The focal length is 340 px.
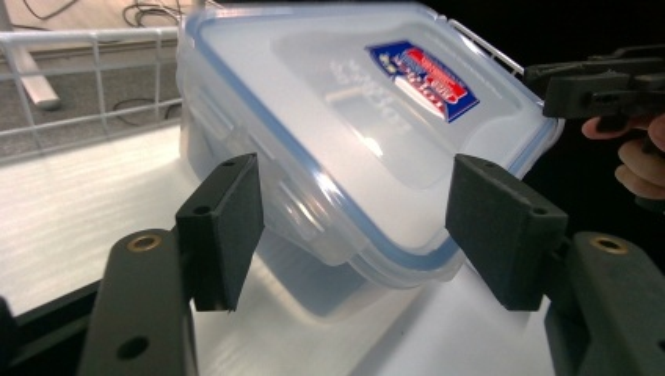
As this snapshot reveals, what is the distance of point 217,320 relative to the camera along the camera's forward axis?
30.1cm

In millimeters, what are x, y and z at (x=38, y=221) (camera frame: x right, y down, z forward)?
(-272, 31, 312)

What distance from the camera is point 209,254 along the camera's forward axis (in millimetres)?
77

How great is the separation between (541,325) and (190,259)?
531mm

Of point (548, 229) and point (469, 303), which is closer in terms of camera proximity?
point (548, 229)

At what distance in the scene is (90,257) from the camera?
1.009 feet

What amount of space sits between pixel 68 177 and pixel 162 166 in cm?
9.1

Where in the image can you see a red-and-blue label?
(422, 79)

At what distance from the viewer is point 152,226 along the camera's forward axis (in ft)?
1.130

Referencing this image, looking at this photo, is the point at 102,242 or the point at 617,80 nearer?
the point at 617,80

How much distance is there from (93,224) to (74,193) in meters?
0.044

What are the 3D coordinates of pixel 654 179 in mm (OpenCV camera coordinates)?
(209, -6, 219)

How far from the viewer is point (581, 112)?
168 millimetres

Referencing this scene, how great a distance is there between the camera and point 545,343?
445 millimetres

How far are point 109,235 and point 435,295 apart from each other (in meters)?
0.371

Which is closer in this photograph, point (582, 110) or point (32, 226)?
point (582, 110)

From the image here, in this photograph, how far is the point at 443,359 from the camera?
0.378 m

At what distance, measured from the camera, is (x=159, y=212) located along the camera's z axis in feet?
1.181
